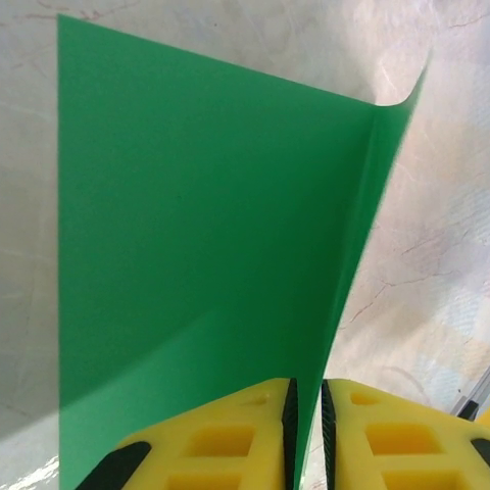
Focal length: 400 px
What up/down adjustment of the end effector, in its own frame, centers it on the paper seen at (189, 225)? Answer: up by 1.4 inches
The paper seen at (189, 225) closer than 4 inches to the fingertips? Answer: yes
